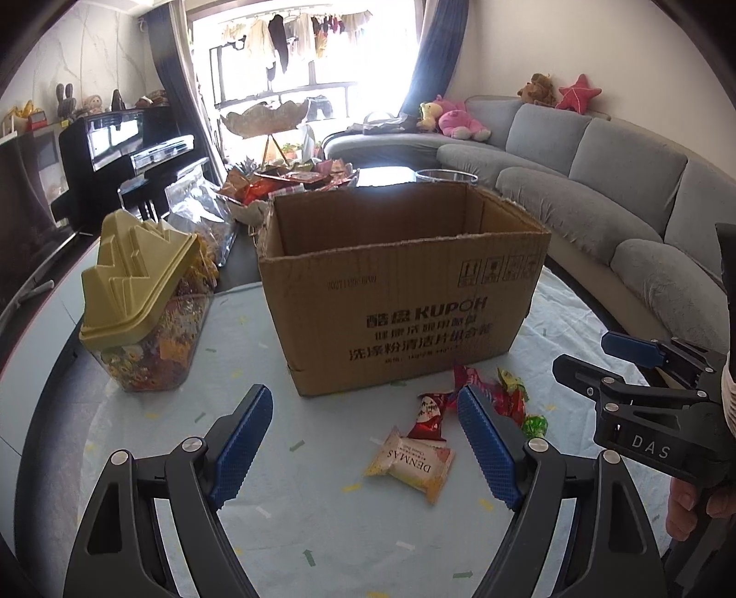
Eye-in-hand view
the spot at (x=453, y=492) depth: 7.2 inches
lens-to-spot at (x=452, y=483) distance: 7.5 inches
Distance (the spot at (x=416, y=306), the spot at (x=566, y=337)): 9.5 inches
